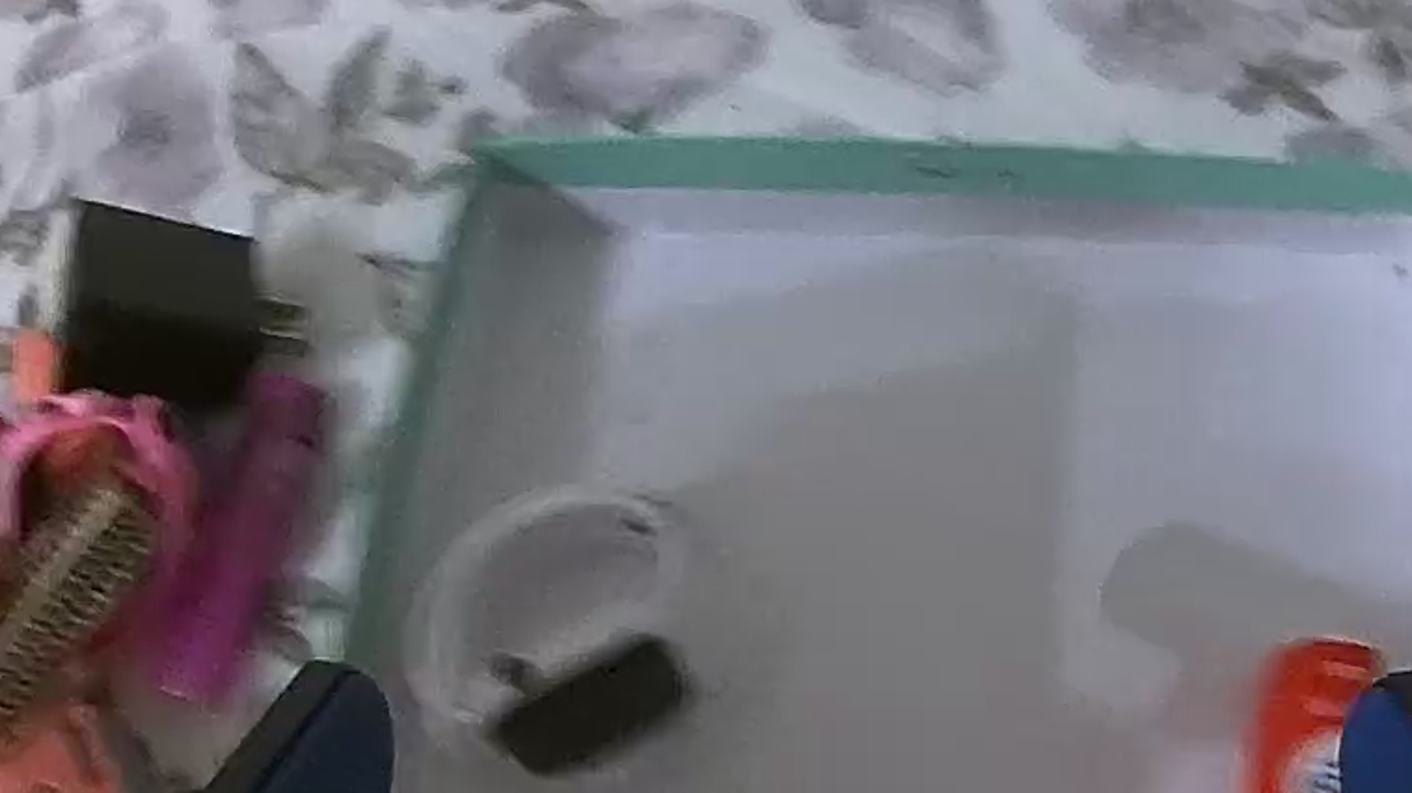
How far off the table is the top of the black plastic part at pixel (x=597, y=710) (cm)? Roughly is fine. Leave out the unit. 3
